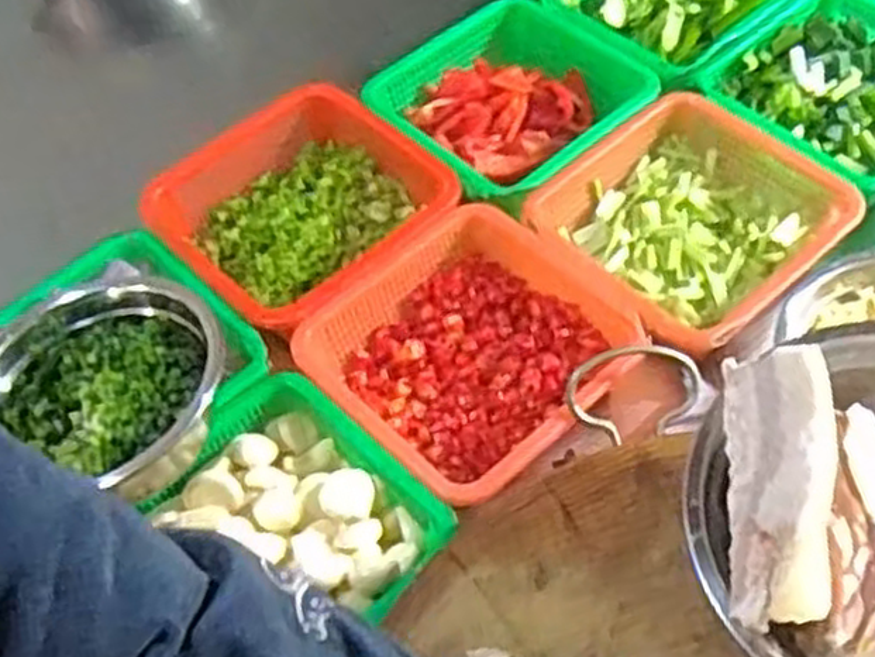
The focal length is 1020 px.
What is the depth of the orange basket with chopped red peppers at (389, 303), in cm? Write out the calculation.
Endpoints: (370, 271), (559, 443)
True size ≈ 16.4 cm
Apparent size = √((559 − 370)² + (443 − 271)²) = 256 px
Distance from the camera = focal length × true size ÷ apparent size = 1020 × 16.4 ÷ 256 = 65.3 cm
